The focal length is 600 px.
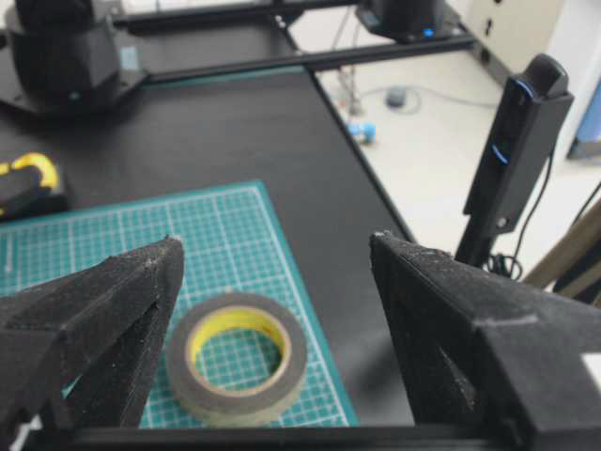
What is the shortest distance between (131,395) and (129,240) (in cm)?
49.7

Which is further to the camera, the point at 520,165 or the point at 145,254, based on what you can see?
the point at 520,165

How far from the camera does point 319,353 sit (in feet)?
1.724

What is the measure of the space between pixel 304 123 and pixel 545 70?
39.5cm

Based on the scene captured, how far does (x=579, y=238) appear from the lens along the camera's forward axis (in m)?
0.662

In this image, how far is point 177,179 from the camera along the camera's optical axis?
0.672 metres

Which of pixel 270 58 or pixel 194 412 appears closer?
pixel 194 412

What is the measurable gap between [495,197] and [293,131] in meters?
0.343

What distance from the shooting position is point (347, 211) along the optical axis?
65.1 centimetres

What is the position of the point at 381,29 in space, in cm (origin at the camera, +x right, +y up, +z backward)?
(13.7, 28.5, -88.6)

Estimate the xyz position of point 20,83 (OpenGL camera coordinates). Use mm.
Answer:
(-337, 173, -746)

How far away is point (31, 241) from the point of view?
59.9cm

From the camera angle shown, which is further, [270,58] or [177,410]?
[270,58]

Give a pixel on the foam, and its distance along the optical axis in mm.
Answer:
(225, 399), 464 mm

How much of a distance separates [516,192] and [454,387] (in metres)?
0.351

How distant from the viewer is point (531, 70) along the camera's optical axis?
39.7cm

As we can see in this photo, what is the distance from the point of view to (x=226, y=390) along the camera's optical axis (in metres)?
0.470

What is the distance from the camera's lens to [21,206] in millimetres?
400
